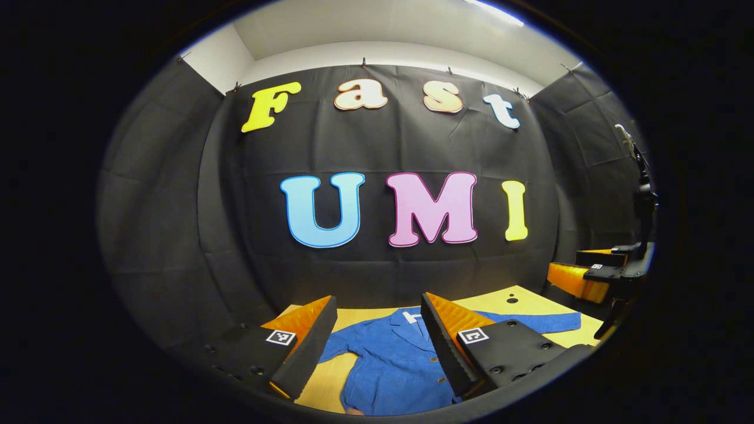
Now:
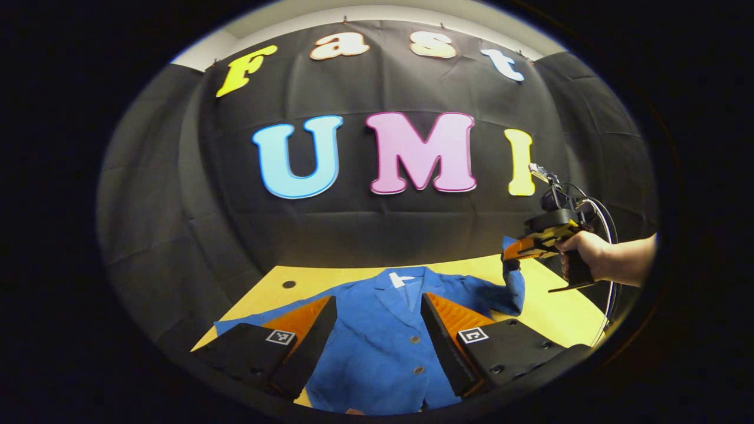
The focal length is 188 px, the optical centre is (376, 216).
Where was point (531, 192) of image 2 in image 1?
[525, 235]
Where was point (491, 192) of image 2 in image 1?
[490, 240]
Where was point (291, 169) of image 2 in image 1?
[317, 220]
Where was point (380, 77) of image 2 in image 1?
[398, 135]
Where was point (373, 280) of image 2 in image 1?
[388, 318]
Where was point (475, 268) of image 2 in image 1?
[478, 304]
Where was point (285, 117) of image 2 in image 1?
[312, 169]
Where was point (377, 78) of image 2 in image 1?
[396, 136]
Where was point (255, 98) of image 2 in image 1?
[283, 143]
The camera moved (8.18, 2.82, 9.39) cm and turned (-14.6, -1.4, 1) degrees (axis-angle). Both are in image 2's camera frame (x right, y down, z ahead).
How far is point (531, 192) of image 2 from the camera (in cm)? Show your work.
Same point in image 1: (525, 235)
Lens distortion: too large to triangulate
Depth ≈ 56.6 cm
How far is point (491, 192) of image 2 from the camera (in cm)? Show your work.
Same point in image 1: (490, 240)
Lens distortion: too large to triangulate
Depth ≈ 57.5 cm
